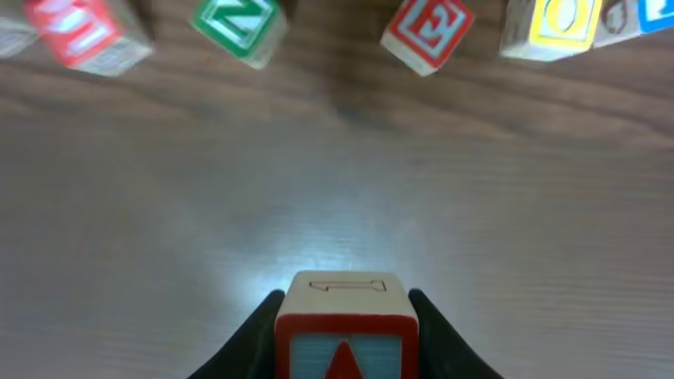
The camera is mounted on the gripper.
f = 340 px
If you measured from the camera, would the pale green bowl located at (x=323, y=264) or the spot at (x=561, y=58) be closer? not in the image
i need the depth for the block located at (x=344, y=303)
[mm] roughly 70 mm
